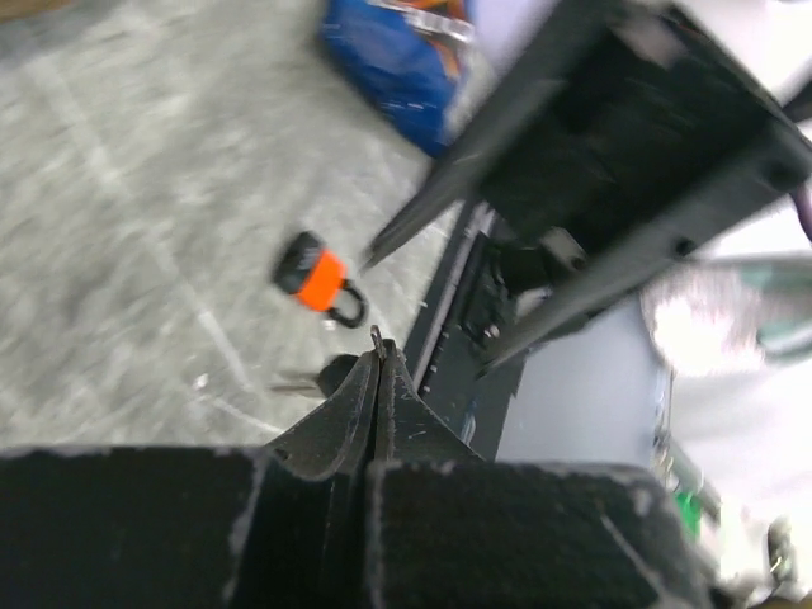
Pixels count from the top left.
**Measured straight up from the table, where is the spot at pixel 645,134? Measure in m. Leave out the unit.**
0.254

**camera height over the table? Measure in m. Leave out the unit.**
0.305

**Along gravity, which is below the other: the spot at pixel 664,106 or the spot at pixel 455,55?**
spot at pixel 455,55

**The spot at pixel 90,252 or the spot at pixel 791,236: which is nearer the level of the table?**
spot at pixel 90,252

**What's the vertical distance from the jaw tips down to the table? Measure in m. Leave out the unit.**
0.194

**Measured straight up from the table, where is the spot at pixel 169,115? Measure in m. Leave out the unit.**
0.000

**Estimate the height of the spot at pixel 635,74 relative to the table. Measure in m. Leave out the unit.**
0.257

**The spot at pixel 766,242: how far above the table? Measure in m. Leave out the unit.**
0.241

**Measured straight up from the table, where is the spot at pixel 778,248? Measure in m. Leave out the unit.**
0.247

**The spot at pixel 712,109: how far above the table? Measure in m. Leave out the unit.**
0.275

